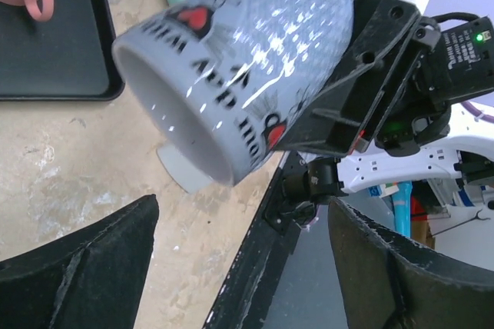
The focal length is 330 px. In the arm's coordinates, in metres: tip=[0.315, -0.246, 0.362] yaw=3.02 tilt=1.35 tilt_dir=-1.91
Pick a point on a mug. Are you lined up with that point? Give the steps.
Mug: at (227, 61)
Where the gripper would land if it went straight down: (38, 255)
Gap right in the picture ≈ -0.045 m, after correcting for the viewing angle (in raw pixels, the point is right of the landing spot)
Gap up in the picture ≈ 0.028 m
Picture right, in the arm's axes = (cos(yaw), sin(yaw)) = (cos(3.02), sin(3.02)) = (-0.993, 0.121)
Picture up, in the arm's axes = (-sin(yaw), cos(yaw)) = (-0.121, -0.993)
Move = gap right × picture right + gap up × picture up = -0.045 × (-0.993, 0.121) + 0.028 × (-0.121, -0.993) = (0.041, -0.033) m
Goal = tip + move = (0.315, -0.246) + (0.041, -0.033) = (0.356, -0.279) m
Length of the move = √(0.041² + (-0.033)²) = 0.053 m
Lined up (within 0.02 m)? 0.053 ≥ 0.02, so no
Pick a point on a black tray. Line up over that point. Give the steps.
Black tray: at (4, 56)
Where the gripper would land if it went straight down: (38, 255)
Gap right in the picture ≈ -0.092 m
Gap up in the picture ≈ 0.225 m
Picture right, in the arm's axes = (cos(yaw), sin(yaw)) = (cos(3.02), sin(3.02)) = (-0.993, 0.121)
Picture up, in the arm's axes = (-sin(yaw), cos(yaw)) = (-0.121, -0.993)
Move = gap right × picture right + gap up × picture up = -0.092 × (-0.993, 0.121) + 0.225 × (-0.121, -0.993) = (0.064, -0.235) m
Goal = tip + move = (0.315, -0.246) + (0.064, -0.235) = (0.379, -0.481) m
Length of the move = √(0.064² + (-0.235)²) = 0.244 m
Lined up already (within 0.02 m)? 0.244 ≥ 0.02, so no
